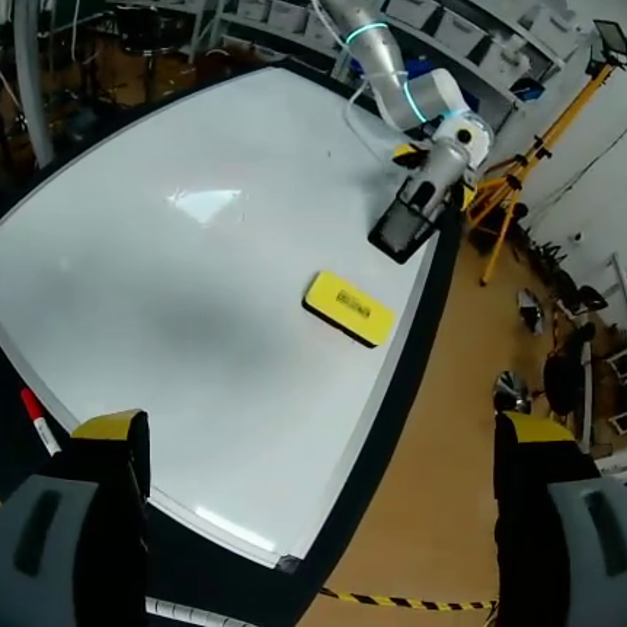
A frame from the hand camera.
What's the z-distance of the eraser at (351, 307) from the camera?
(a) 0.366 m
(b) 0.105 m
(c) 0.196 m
(a) 0.366 m

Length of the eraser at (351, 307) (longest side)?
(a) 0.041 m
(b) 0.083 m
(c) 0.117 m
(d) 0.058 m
(c) 0.117 m

